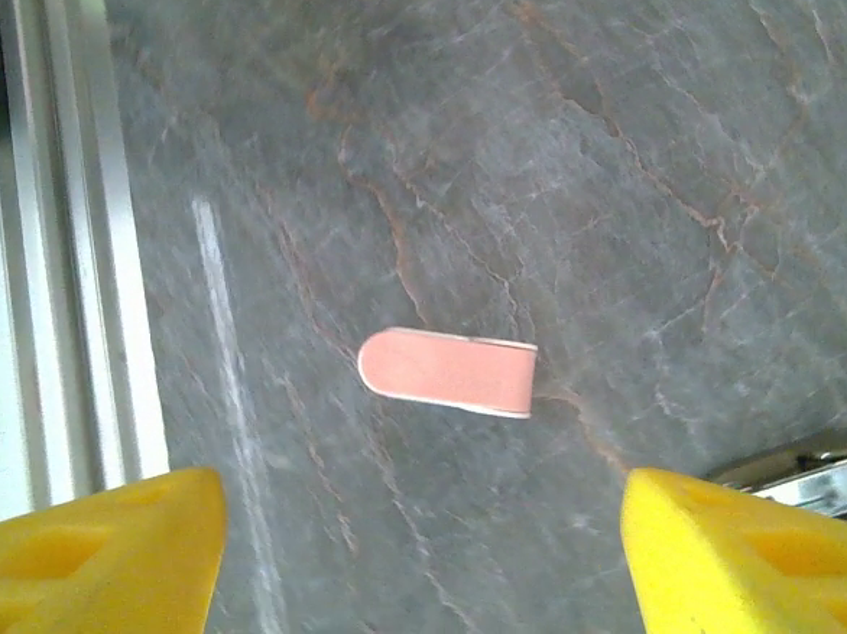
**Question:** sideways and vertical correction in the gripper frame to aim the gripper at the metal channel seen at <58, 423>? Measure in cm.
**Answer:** 15.0cm left, 8.1cm down

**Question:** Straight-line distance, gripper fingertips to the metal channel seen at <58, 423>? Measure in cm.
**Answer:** 20.5cm

